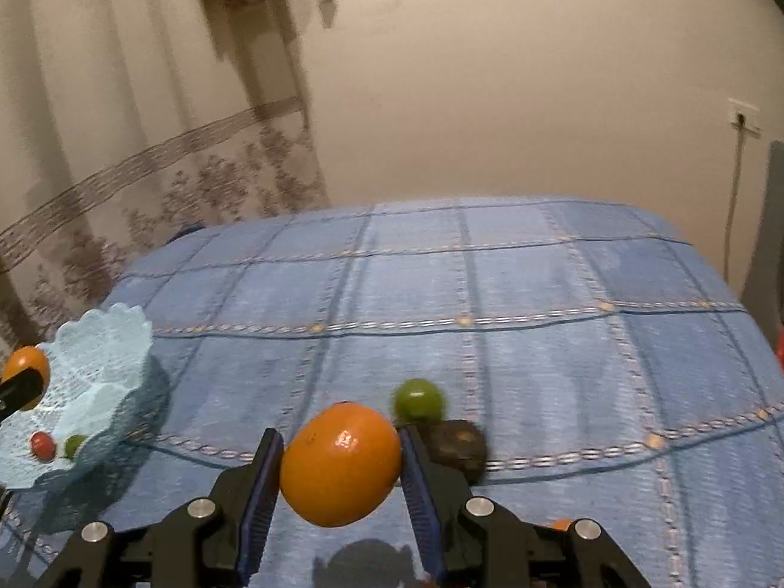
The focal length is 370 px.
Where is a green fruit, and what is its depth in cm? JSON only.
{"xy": [418, 398], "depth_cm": 21.1}
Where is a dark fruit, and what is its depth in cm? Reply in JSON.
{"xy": [457, 445], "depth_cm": 18.7}
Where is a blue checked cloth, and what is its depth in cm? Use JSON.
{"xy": [463, 320], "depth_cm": 29.2}
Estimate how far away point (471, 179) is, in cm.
100.7
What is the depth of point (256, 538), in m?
0.074
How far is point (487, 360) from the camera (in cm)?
25.5
